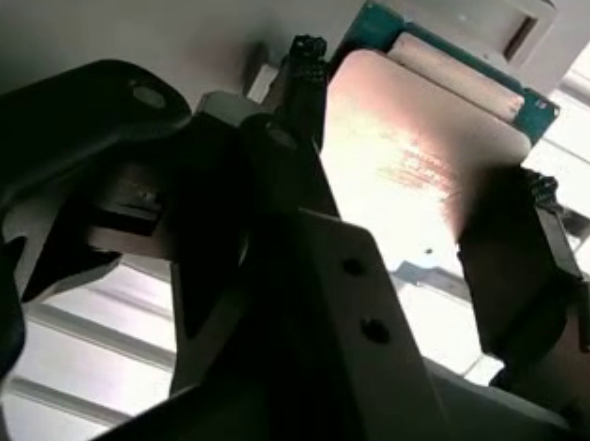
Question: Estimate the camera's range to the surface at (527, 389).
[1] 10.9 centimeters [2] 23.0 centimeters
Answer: 1

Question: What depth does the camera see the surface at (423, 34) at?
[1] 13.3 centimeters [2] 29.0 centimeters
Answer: 1

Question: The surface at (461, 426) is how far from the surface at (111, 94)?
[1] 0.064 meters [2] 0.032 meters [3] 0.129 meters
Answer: 1

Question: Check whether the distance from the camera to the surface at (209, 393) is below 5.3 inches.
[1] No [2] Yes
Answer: 2

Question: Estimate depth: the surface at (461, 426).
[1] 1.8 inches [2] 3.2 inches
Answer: 2

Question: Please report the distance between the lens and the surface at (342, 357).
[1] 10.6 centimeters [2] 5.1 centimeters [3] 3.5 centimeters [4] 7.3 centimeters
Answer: 4

